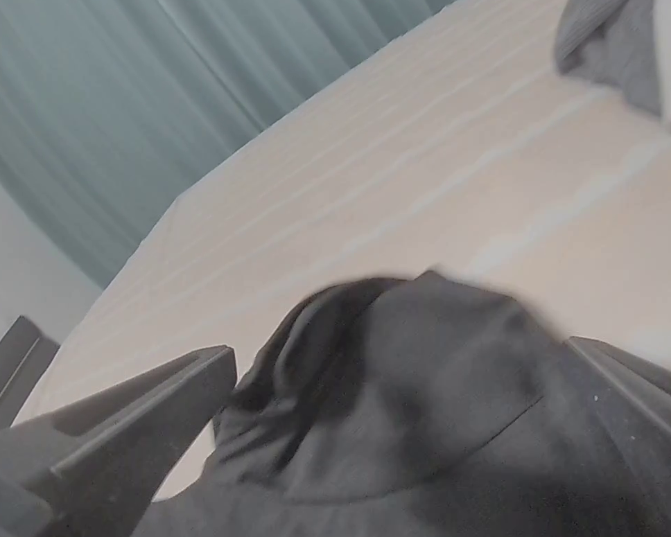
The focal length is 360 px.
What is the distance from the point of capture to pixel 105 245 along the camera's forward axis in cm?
195.9

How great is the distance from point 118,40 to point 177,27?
28.9 cm

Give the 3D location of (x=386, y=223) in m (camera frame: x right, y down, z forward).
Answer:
(0.035, -0.030, 0.243)

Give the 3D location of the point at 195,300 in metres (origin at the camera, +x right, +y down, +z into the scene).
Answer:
(-0.149, 0.038, 0.386)

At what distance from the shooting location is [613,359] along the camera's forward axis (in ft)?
0.239

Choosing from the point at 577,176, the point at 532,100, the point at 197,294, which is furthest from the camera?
the point at 197,294

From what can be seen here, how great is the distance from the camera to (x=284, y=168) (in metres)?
0.530

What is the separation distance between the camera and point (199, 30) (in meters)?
1.117

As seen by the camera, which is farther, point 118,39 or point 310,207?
point 118,39

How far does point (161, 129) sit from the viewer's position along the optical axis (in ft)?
4.638

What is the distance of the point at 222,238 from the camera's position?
1.581ft

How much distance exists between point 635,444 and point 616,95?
20.1cm

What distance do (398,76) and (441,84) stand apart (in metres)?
0.171

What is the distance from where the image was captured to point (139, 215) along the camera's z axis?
5.803ft

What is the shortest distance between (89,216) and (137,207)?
377 millimetres

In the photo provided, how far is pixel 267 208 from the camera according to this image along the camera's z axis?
440mm

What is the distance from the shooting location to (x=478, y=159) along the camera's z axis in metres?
0.218

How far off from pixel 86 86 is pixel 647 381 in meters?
1.889

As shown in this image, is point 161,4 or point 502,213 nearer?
point 502,213

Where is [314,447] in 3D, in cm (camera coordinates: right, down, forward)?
(-0.9, 7.0, 13.9)

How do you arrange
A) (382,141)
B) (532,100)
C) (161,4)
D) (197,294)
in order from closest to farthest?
(532,100), (382,141), (197,294), (161,4)

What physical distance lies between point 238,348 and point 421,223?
0.155 metres

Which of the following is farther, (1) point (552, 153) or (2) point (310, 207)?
(2) point (310, 207)
